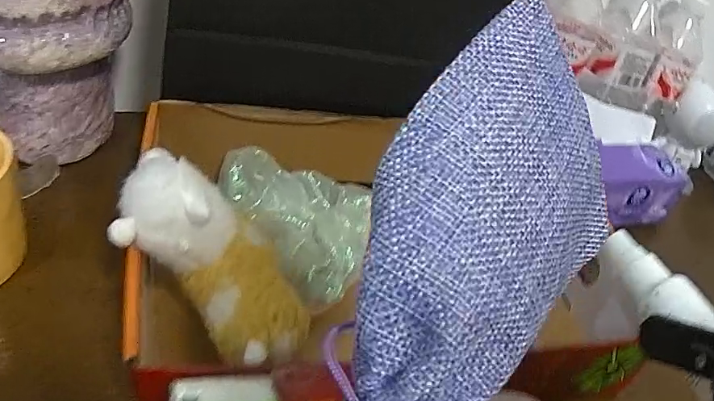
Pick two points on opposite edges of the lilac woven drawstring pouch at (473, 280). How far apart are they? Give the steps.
Real size ~ 4.6 cm
Edge pixels: (370, 231), (547, 316)
Apparent size = sqrt((547 - 370)**2 + (316 - 231)**2) = 196 px
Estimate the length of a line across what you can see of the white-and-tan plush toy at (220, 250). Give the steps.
Real size ~ 5.5 cm
Edge pixels: (181, 287), (251, 221)
Apparent size = sqrt((251 - 181)**2 + (287 - 221)**2) = 96 px
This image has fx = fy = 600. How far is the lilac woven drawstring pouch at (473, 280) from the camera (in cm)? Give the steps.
Distance from the camera = focal length * real size / apparent size = 600 * 4.6 / 196 = 14.1 cm
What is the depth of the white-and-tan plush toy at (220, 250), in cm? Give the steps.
Distance from the camera = focal length * real size / apparent size = 600 * 5.5 / 96 = 34.4 cm
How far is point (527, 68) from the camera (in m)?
0.137
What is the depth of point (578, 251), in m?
0.145
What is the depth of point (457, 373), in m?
0.128
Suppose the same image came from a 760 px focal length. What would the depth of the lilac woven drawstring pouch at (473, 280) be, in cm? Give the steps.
Distance from the camera = focal length * real size / apparent size = 760 * 4.6 / 196 = 17.8 cm
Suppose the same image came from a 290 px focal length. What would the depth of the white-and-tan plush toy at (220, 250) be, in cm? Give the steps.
Distance from the camera = focal length * real size / apparent size = 290 * 5.5 / 96 = 16.6 cm
